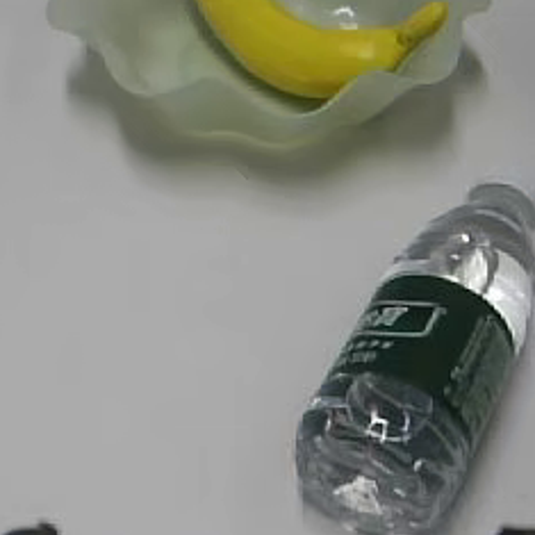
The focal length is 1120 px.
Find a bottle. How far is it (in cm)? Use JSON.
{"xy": [392, 426], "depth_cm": 37.4}
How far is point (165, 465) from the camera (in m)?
0.42
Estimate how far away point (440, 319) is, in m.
0.40
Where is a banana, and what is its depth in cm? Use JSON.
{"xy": [301, 58], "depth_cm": 54.9}
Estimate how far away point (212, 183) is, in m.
0.53
